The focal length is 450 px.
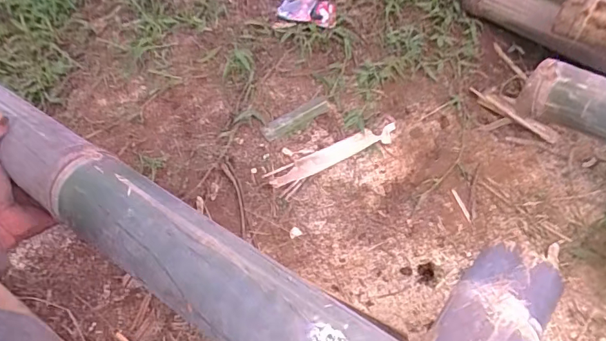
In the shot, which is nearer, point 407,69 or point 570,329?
point 570,329

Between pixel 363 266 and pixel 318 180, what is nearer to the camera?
pixel 363 266

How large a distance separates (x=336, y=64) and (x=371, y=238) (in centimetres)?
40.8

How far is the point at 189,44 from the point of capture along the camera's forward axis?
0.95 m

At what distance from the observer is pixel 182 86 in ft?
2.93

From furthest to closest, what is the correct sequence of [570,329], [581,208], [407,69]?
[407,69] → [581,208] → [570,329]

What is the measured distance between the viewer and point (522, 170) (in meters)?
0.79

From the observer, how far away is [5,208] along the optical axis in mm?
483

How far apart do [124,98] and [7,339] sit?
67.2cm

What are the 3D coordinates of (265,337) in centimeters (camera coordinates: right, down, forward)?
(-2.8, 12.6, 33.4)

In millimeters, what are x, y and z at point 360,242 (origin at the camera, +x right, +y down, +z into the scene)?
(90, 113, 702)

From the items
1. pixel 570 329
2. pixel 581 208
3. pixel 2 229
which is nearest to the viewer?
pixel 2 229

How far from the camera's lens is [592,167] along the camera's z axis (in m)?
0.79

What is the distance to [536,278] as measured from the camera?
0.48 meters

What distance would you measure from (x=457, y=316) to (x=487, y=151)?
17.02 inches

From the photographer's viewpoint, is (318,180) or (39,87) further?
(39,87)

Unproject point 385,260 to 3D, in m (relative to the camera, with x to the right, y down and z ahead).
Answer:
(0.126, 0.138, 0.682)

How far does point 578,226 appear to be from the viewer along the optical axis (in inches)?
28.34

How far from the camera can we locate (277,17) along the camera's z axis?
112.3 cm

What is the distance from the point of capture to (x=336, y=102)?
0.89 meters

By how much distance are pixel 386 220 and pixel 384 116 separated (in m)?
0.23

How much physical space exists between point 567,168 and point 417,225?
0.991 feet

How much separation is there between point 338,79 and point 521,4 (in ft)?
1.39
